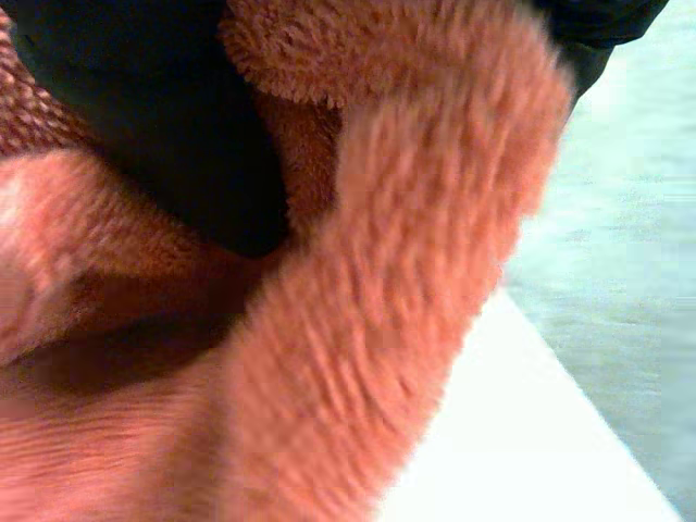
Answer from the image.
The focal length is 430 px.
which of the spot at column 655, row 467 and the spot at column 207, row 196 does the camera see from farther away spot at column 655, row 467
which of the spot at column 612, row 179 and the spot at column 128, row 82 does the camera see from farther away spot at column 612, row 179
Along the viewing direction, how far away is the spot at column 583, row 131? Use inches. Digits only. 19.4
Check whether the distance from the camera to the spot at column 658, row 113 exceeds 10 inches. Yes.
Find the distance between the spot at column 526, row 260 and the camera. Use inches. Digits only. 21.7
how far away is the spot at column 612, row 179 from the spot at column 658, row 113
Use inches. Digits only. 3.3
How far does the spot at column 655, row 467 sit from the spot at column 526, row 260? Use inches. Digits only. 17.4
